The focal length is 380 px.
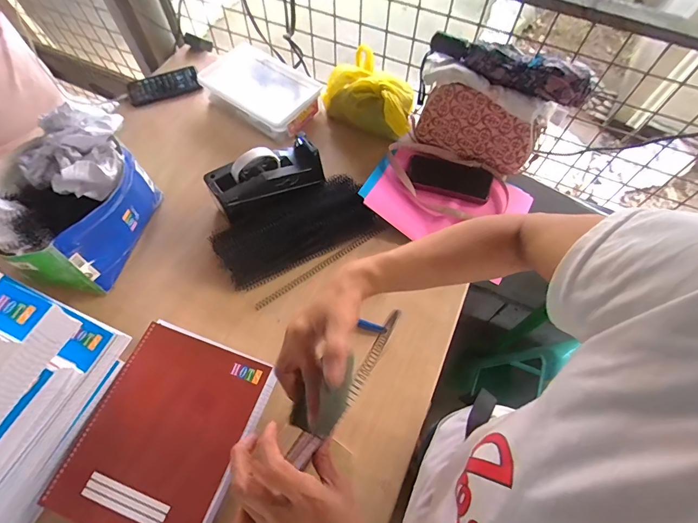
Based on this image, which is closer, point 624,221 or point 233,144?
point 624,221

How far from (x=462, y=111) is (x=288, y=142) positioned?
35.6 centimetres

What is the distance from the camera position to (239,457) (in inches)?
11.89

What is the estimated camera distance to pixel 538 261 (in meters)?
0.399

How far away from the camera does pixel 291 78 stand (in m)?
0.827

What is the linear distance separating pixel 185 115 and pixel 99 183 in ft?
1.051

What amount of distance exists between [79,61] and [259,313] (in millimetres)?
1200

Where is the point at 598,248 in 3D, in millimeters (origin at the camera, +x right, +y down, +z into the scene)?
(176, -9, 266)

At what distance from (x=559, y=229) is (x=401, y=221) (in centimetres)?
34.1

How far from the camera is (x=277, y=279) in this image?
64.9cm

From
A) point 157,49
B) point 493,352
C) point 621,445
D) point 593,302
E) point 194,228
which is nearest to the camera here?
point 621,445

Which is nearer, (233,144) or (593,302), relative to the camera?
(593,302)

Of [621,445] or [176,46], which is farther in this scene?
[176,46]

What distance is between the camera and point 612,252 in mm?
253

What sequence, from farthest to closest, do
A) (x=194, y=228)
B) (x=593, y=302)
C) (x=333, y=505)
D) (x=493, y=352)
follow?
(x=493, y=352) > (x=194, y=228) > (x=333, y=505) > (x=593, y=302)

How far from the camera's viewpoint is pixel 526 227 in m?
0.399

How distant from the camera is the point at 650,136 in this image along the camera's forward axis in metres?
0.746

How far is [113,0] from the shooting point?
0.864m

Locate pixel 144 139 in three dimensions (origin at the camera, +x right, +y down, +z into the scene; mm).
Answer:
(-432, -257, 795)

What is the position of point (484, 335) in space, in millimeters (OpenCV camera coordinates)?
(521, 286, 1456)

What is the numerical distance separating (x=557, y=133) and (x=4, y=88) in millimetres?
1079

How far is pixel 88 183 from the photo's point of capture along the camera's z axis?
0.574 meters

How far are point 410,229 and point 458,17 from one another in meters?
0.382
